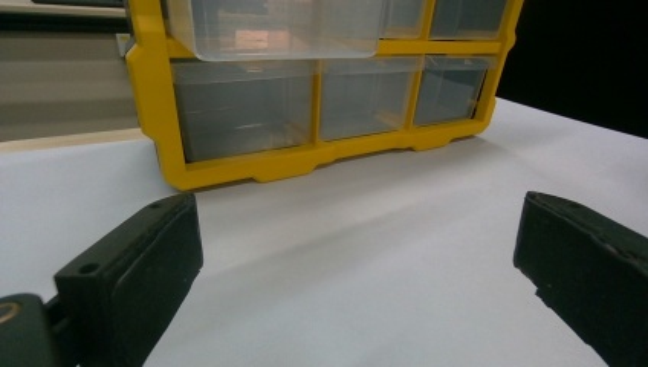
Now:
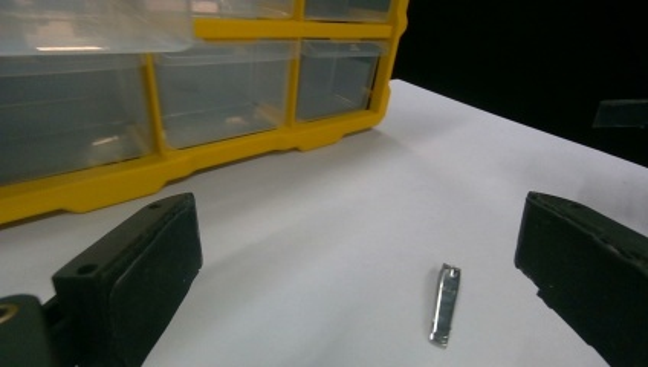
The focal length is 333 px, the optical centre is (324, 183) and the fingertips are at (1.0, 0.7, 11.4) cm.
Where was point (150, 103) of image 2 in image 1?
[313, 103]
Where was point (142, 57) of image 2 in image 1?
[317, 68]
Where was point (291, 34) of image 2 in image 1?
[417, 51]
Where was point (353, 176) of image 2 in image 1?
[465, 172]
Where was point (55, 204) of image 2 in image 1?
[248, 173]
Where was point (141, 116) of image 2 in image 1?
[300, 116]
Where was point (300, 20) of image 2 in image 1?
[425, 40]
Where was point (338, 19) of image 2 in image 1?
[455, 38]
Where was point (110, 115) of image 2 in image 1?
[272, 116]
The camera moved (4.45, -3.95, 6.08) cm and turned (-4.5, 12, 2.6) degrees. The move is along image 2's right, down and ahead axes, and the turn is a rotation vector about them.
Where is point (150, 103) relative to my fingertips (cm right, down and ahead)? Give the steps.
Match in image 1: (313, 103)
Lens distortion: small
With the camera's turn undone = (313, 103) rotated by (4.5, -12, -2.6) degrees = (236, 74)
Disparity in x = 236 - 150 = 86 px
Pixels from centre = 236 - 324 = -88 px
Depth = (focal length * move right - pixels from centre * move ahead) / disparity = (333 * 4.45 - (-88) * 6.08) / 86 = (1481.85 - (-535.04)) / 86 = 2016.89 / 86 = 23.5 cm
Right of the camera = (x - centre x) * depth / focal length = (150 - 324) * 23.5 / 333 = -12.3 cm
Down from the camera = (y - centre y) * depth / focal length = (103 - 183) * 23.5 / 333 = -5.6 cm
Offset = (right, down, depth) - fingertips = (-12.3, -5.6, 23.5) - (1.0, 0.7, 11.4) = (-13.3, -6.3, 12.1) cm
Between the fingers? no
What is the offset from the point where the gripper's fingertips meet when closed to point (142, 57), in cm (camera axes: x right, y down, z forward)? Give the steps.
Match in image 1: (317, 68)
Lens distortion: small
With the camera's turn undone = (317, 68) rotated by (4.5, -12, -2.6) degrees = (238, 36)
Disparity in x = 238 - 142 = 96 px
Pixels from centre = 238 - 324 = -86 px
Depth = (focal length * move right - pixels from centre * move ahead) / disparity = (333 * 4.45 - (-86) * 6.08) / 96 = (1481.85 - (-522.88)) / 96 = 2004.73 / 96 = 20.9 cm
Right of the camera ~ -11.6 cm
Down from the camera ~ -8.0 cm
Offset = (right, down, depth) - fingertips = (-11.6, -8.0, 20.9) - (1.0, 0.7, 11.4) = (-12.6, -8.7, 9.5) cm
Between the fingers? no
